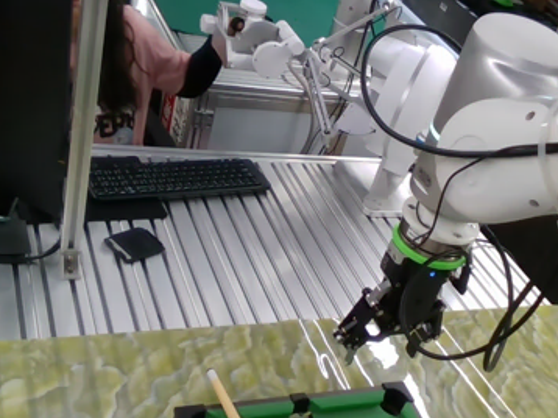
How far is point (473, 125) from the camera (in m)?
0.55
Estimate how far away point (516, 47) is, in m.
0.63
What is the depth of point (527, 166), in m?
0.52
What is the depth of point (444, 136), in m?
0.57
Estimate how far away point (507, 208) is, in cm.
54.0
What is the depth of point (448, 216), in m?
0.74
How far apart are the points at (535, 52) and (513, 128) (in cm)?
14.3
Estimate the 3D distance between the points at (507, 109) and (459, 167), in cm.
5.9
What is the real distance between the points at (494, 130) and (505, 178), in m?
0.04
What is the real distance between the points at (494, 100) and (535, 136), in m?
0.06
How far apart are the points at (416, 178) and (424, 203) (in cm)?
2.9
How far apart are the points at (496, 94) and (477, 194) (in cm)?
13.5
